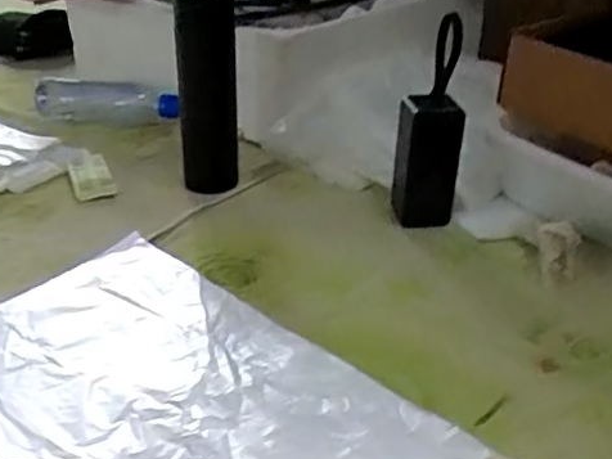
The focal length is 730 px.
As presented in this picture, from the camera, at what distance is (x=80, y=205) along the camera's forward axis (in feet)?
2.706

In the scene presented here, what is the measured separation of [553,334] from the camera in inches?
24.34

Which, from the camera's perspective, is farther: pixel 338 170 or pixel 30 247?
pixel 338 170

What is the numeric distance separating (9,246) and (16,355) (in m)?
0.202

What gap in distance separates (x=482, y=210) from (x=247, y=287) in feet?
0.910

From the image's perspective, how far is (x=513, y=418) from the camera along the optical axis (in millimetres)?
545

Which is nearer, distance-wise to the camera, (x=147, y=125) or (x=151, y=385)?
(x=151, y=385)

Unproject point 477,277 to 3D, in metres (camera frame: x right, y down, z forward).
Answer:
(0.161, 0.045, 0.697)

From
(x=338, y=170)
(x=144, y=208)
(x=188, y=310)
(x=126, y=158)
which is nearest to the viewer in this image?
(x=188, y=310)

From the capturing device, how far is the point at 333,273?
2.258 feet

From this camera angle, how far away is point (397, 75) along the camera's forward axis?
917mm

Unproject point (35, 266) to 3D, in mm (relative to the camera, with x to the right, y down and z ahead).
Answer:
(-276, 38, 733)

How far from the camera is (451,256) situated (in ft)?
2.391

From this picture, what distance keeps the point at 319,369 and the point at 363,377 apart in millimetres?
34

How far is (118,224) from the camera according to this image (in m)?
0.773

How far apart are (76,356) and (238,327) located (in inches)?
5.22

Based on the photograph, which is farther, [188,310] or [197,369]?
[188,310]

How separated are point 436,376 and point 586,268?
0.223m

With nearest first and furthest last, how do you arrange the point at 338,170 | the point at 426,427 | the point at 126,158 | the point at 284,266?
the point at 426,427 < the point at 284,266 < the point at 338,170 < the point at 126,158

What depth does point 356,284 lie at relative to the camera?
2.199ft

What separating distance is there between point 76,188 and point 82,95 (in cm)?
23.8

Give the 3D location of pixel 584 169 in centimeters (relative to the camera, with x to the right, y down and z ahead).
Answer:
(26.6, -5.8, 71.7)

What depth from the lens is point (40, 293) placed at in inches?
24.91
